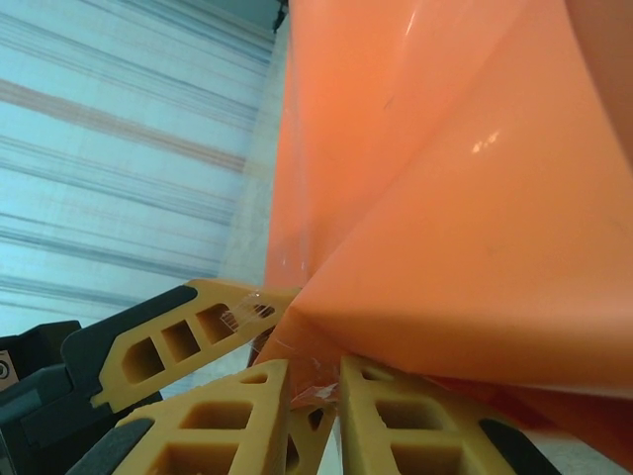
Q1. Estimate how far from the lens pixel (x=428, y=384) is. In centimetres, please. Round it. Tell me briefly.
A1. Looks like 8 cm.

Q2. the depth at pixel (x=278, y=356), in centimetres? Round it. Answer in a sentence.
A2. It's 11 cm away.

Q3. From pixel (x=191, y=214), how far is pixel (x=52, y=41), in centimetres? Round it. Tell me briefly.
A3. 36 cm or so.

